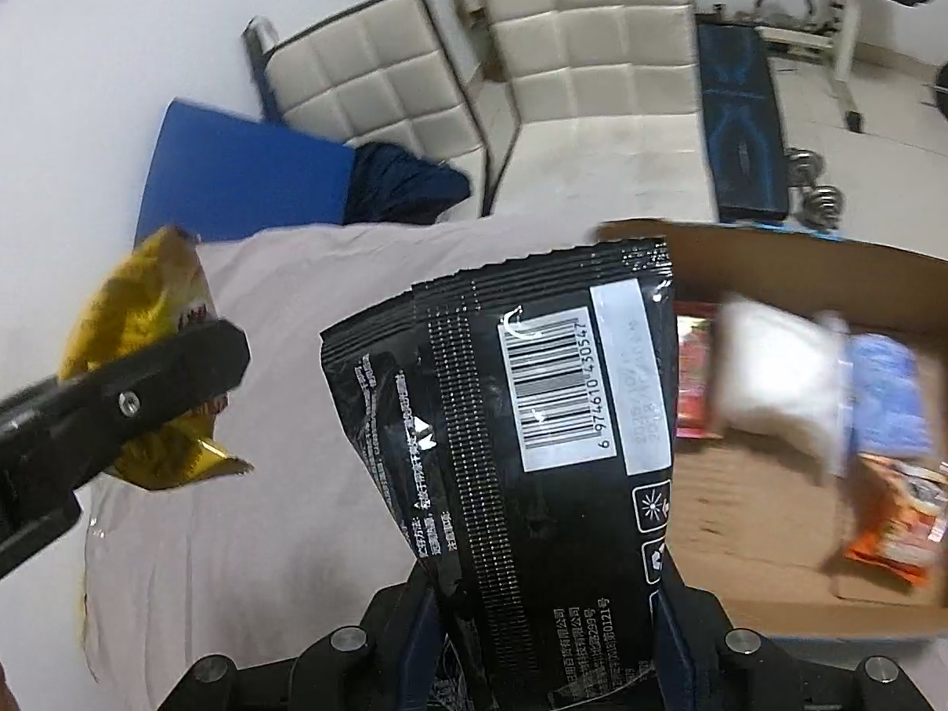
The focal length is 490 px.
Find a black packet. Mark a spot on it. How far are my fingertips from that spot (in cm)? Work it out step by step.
Where the fingertips would meet: at (548, 557), depth ~ 12.9 cm
Black packet: at (506, 398), depth ~ 9.6 cm
Forward = object depth - fingertip depth = 9.6 - 12.9 = -3.3 cm
Right of the fingertips ~ -0.9 cm
Down from the fingertips ~ -4.2 cm
Distance = sqrt(forward**2 + right**2 + down**2) = sqrt((-3.3)**2 + (-0.9)**2 + (-4.2)**2) = 5.4 cm
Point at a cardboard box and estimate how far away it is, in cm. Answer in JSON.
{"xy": [763, 526], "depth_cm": 33.7}
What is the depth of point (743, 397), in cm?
31.2
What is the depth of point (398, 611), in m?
0.087
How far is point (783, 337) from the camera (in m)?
0.314
